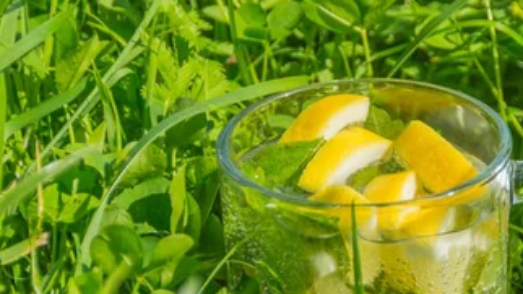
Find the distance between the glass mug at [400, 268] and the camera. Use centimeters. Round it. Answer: Close to 47 centimetres.
